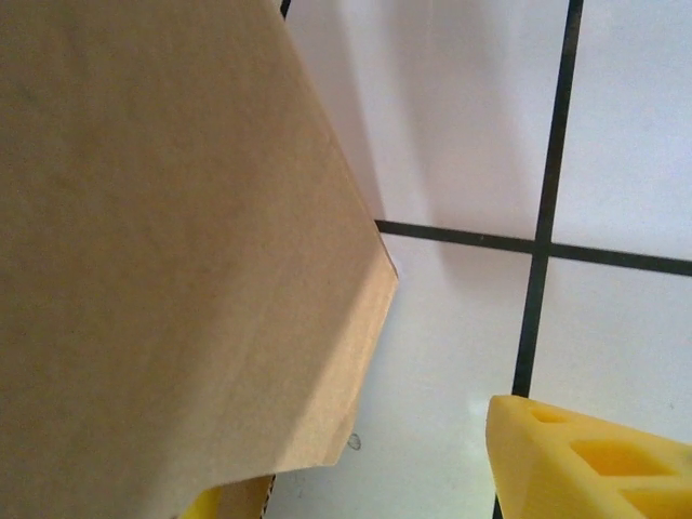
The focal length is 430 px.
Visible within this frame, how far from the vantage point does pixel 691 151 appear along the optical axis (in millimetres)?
107

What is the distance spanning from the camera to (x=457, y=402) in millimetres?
106

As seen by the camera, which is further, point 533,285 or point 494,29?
point 494,29

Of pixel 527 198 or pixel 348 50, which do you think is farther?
pixel 348 50

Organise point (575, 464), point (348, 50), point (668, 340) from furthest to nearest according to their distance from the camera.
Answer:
point (348, 50) → point (668, 340) → point (575, 464)

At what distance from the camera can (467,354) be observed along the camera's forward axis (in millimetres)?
109

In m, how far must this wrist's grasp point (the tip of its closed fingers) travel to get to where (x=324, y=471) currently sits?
0.027

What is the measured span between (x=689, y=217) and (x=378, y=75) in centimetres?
9.7

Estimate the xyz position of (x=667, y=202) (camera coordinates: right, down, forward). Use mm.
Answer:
(81, -15, 106)

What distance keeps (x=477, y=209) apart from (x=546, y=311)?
3.3 centimetres

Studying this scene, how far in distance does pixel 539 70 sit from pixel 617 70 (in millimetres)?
21

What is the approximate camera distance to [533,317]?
0.351ft

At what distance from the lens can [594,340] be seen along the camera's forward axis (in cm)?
10.2

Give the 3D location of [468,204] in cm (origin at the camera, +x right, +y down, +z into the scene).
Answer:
(3.5, -1.7, 12.0)

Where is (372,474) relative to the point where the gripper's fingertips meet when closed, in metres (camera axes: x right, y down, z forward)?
(0.005, 0.019, 0.014)

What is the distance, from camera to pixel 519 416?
7.8 cm

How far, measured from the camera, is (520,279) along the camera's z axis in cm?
11.0

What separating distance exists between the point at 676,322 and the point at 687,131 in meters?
0.050

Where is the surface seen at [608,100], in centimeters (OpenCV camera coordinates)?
(7.3, -4.5, 11.7)

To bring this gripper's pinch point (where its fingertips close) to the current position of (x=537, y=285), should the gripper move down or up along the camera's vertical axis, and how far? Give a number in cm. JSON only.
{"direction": "up", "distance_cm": 2.9}

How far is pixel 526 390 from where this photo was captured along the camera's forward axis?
0.103m

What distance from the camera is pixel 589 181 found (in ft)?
0.369

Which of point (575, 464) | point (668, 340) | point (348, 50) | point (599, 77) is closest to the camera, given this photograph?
point (575, 464)

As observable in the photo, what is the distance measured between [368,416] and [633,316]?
2.73 inches

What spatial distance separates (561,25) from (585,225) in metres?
0.064

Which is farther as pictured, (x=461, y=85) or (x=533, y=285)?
(x=461, y=85)

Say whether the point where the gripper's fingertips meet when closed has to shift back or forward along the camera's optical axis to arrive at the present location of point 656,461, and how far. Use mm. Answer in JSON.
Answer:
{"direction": "back", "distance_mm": 30}
